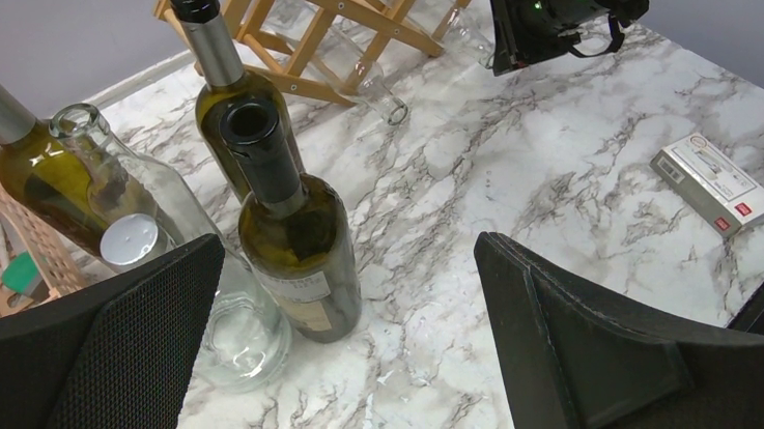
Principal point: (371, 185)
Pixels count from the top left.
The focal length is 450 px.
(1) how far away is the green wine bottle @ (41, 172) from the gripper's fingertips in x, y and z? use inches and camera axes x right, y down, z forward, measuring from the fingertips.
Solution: (-9.2, -1.1, 6.9)
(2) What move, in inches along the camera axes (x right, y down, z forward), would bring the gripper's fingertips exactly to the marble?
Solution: (7.2, -2.1, 15.7)
